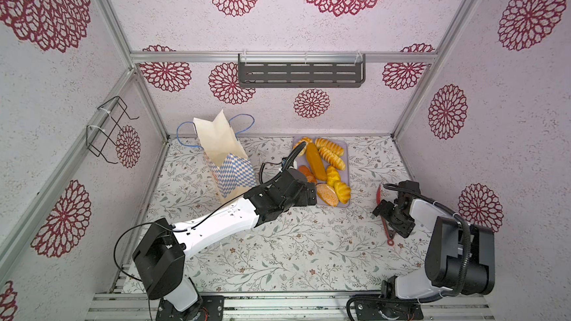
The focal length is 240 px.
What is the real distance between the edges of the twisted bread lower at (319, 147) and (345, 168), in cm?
14.8
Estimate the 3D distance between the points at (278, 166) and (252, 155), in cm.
14.0
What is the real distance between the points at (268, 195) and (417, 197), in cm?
41.3
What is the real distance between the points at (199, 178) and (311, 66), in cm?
66.5
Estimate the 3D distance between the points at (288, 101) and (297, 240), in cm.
61.8
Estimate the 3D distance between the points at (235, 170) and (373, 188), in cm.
59.6
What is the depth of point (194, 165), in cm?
112.3
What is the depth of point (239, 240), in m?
0.898
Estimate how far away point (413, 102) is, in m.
1.106
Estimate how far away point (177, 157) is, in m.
1.159
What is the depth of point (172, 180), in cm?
106.7
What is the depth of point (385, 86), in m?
1.077
